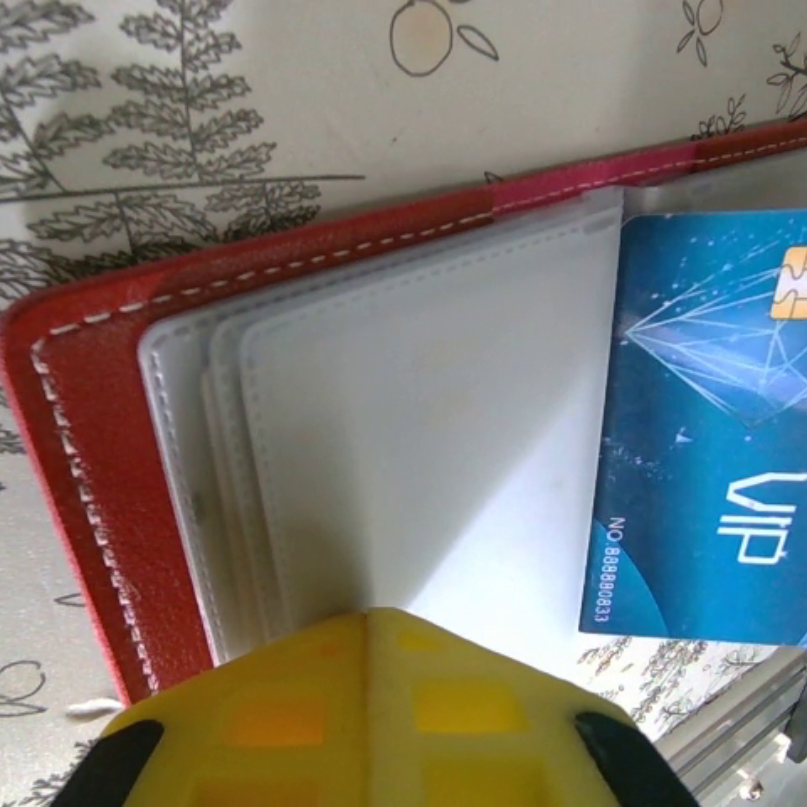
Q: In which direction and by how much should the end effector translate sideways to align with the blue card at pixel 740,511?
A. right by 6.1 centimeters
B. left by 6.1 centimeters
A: A
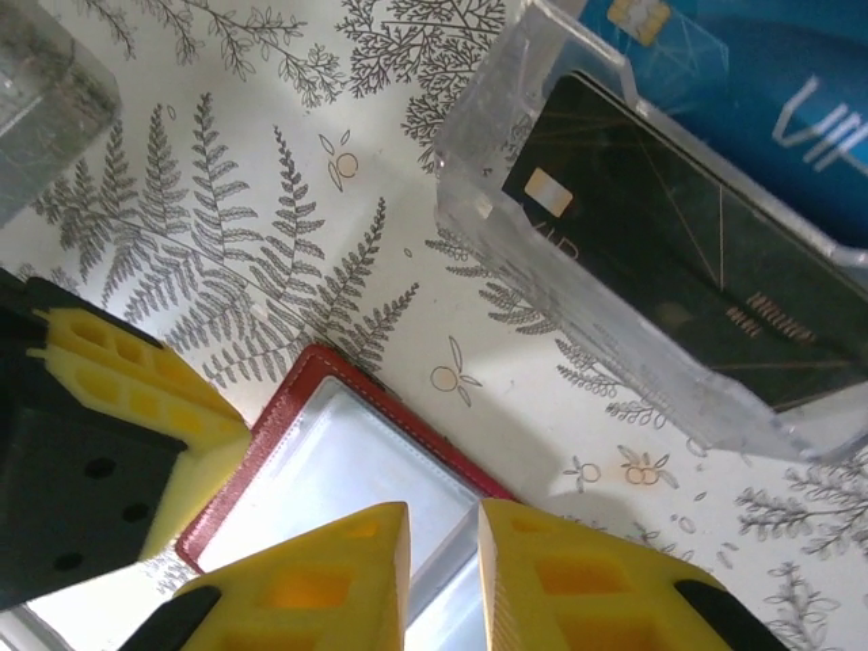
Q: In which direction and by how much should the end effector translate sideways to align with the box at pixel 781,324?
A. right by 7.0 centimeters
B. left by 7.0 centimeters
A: A
